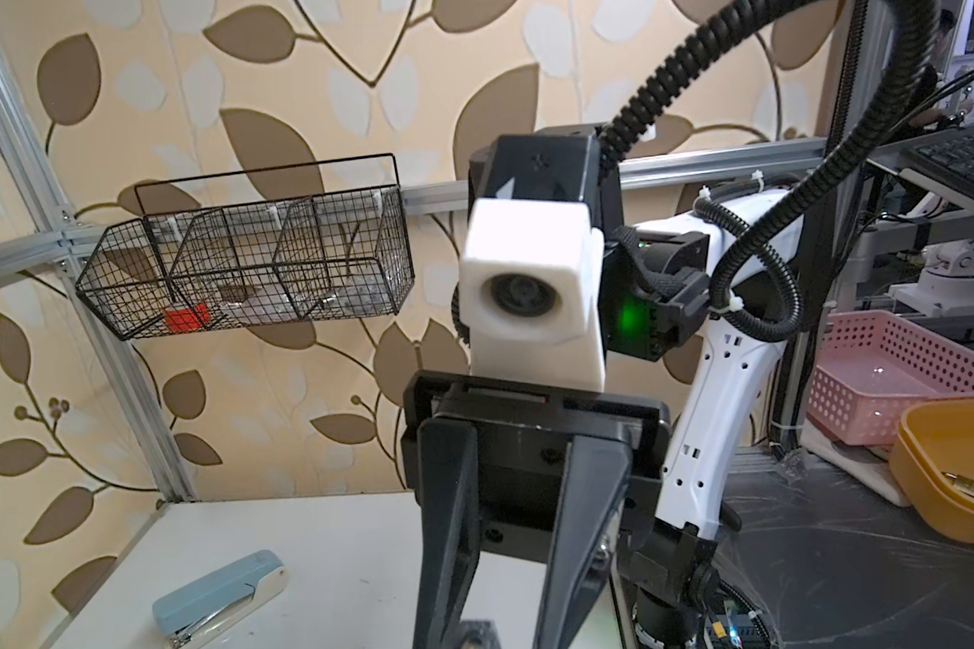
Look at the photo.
Question: What width must the gripper clear to close on the blue stapler?
Answer: 6.7 cm.

Question: What's the distance to the blue stapler from the camera position?
Answer: 59.5 cm.

